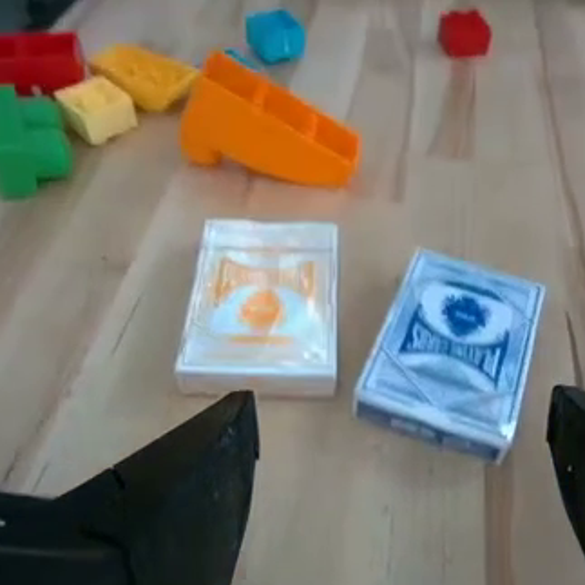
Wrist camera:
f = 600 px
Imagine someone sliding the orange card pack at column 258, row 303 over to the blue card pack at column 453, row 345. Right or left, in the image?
Right
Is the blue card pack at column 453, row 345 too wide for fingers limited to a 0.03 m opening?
Yep
